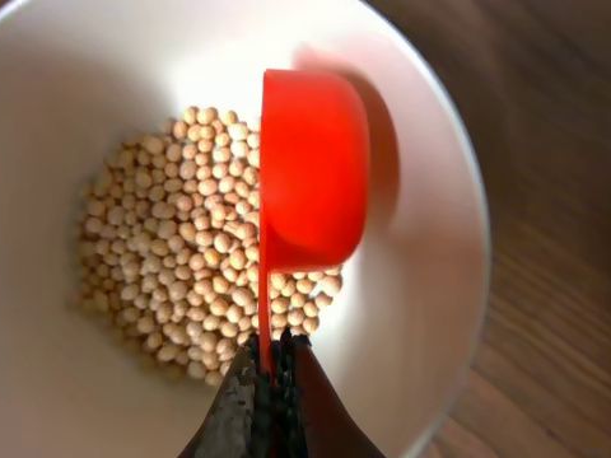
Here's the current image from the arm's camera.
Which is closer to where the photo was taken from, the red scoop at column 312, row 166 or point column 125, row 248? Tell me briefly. Looks like the red scoop at column 312, row 166.
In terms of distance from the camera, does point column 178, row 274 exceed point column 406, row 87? yep
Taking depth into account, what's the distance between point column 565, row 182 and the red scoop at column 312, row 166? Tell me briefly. 0.170 m or so.
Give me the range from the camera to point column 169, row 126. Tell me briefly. Roughly 0.168 m from the viewpoint.
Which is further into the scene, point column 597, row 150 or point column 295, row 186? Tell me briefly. Point column 597, row 150 is further.
